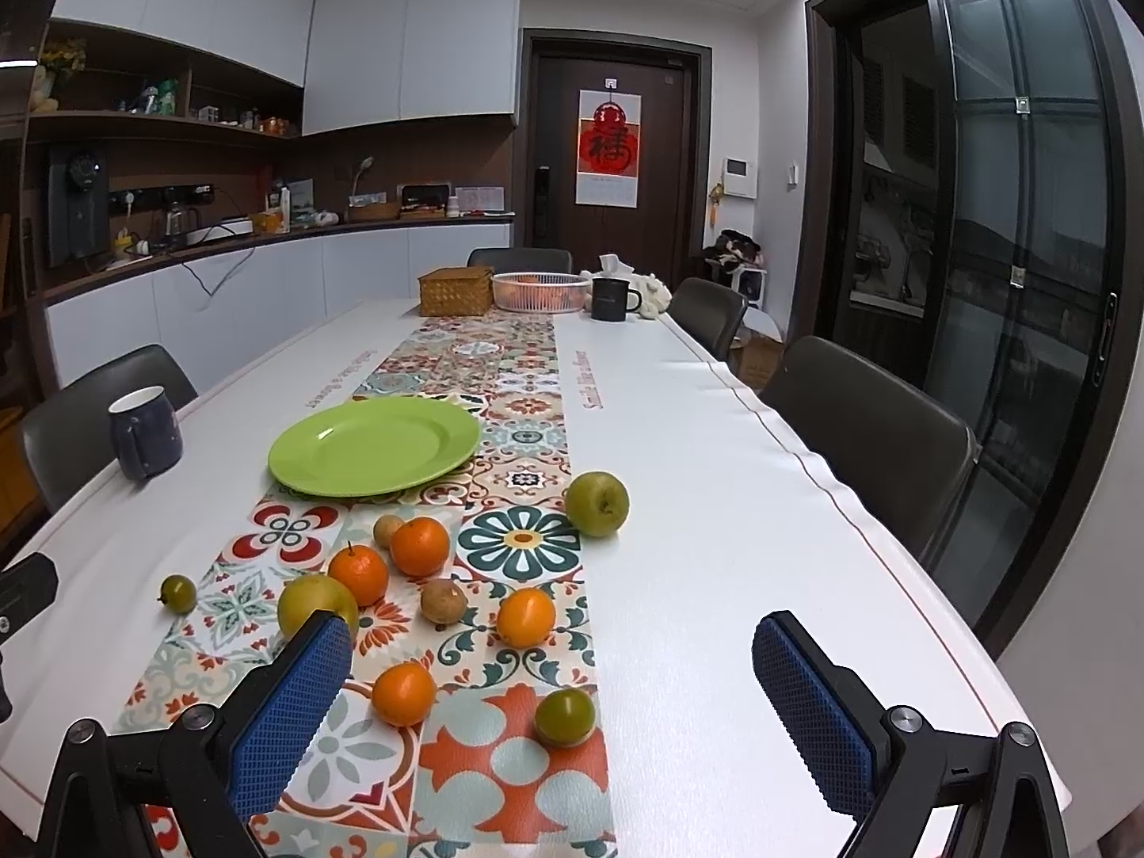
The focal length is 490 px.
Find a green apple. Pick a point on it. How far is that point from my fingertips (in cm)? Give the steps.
Where the fingertips would meet: pixel (556, 603), depth: about 12.9 cm
Green apple: pixel (595, 500), depth: about 35.2 cm
Ahead = object depth - fingertip depth = 35.2 - 12.9 = 22.3 cm
Right of the fingertips: about 3.0 cm
Down from the fingertips: about -1.4 cm
Distance = sqrt(ahead^2 + right^2 + down^2) = sqrt(22.3^2 + 3.0^2 + (-1.4)^2) = 22.5 cm
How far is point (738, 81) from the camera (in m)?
1.819
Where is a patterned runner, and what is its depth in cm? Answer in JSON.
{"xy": [446, 833], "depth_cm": 16.9}
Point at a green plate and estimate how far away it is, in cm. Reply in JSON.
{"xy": [371, 447], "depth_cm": 48.4}
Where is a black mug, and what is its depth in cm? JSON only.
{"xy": [146, 440], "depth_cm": 39.9}
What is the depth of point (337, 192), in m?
2.058
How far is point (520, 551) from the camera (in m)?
0.352
